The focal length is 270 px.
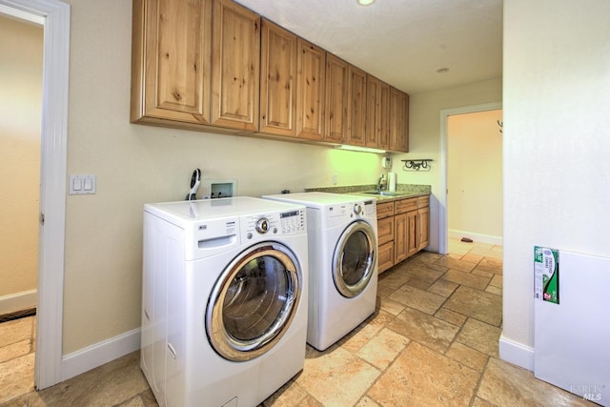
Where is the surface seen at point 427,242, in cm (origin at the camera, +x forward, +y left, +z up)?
(395, -180, -58)

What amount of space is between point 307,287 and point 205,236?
2.17 feet

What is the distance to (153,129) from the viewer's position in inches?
69.9

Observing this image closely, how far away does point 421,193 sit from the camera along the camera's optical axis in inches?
152

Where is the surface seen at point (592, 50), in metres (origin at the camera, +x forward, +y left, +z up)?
(1.38, -1.48, 0.79)

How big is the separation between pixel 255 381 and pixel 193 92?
1645 mm

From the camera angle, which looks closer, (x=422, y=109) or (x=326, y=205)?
(x=326, y=205)

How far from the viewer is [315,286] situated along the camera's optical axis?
1.71 m

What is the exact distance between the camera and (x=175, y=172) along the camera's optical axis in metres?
1.89

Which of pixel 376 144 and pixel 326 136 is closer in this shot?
pixel 326 136

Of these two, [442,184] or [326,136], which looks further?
[442,184]

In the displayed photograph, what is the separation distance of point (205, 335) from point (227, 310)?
17 cm

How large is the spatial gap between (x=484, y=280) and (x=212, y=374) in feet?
9.83

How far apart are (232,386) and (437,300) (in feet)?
6.63

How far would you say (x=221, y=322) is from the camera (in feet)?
3.67

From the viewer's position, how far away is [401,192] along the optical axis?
161 inches

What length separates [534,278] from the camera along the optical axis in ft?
5.10

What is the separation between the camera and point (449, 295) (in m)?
2.60

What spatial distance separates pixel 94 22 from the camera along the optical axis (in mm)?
1520

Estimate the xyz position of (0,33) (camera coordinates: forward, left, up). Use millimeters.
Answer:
(1979, 2247, 1252)

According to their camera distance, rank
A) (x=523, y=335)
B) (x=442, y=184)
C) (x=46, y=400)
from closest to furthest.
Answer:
(x=46, y=400)
(x=523, y=335)
(x=442, y=184)

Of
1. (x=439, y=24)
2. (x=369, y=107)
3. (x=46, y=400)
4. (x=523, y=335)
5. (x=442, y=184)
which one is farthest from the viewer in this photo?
(x=442, y=184)

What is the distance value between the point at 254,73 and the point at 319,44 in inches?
33.7
